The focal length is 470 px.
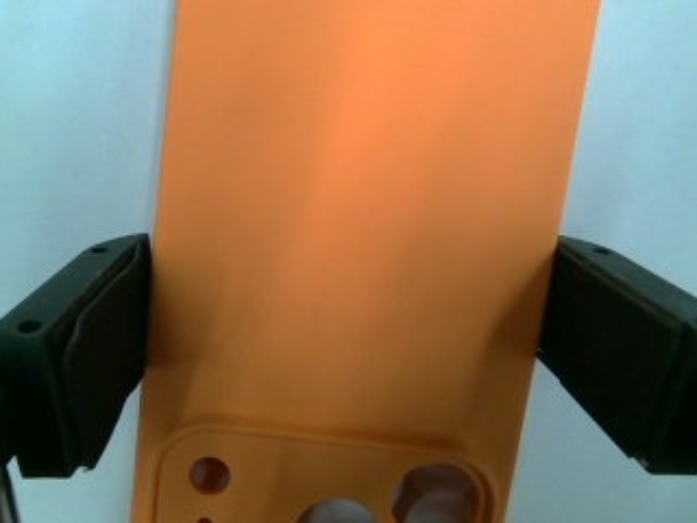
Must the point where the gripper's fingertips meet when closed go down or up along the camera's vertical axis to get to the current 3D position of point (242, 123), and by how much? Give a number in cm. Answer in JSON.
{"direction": "up", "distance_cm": 2.5}

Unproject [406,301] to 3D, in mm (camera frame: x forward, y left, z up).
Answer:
(85, -10, -7)

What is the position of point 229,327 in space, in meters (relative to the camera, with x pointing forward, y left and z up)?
(0.083, 0.021, -0.012)

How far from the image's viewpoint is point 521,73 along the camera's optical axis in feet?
0.268

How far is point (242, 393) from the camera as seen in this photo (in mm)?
84

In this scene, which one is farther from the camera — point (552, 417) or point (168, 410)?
point (552, 417)

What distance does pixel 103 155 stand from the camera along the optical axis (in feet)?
0.312

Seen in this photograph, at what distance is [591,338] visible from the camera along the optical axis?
0.257 feet

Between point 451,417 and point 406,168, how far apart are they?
46 mm

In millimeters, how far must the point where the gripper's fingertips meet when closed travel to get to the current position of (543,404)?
53

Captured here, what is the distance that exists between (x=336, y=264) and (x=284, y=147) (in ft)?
0.072

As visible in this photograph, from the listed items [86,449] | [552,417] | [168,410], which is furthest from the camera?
[552,417]

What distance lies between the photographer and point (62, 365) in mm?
58

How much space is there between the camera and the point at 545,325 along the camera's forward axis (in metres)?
0.090

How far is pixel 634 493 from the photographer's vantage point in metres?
0.118

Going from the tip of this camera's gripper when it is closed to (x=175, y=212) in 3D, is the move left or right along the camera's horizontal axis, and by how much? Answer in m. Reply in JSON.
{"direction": "left", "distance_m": 0.032}

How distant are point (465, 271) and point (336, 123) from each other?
0.112ft

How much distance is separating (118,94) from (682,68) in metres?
0.119

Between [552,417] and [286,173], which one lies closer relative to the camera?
[286,173]

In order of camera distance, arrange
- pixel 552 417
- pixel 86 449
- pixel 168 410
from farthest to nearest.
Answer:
pixel 552 417 > pixel 168 410 > pixel 86 449

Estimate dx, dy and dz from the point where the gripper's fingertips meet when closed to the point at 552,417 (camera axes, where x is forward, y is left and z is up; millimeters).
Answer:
(1, -46, -34)

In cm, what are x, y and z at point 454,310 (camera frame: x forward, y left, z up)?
(8.6, -1.9, -0.9)

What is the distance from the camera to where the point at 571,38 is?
0.268 feet

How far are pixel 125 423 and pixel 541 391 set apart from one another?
93 mm

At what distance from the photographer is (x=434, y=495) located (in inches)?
3.52

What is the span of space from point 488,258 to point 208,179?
0.167ft

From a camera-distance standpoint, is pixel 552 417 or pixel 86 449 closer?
pixel 86 449
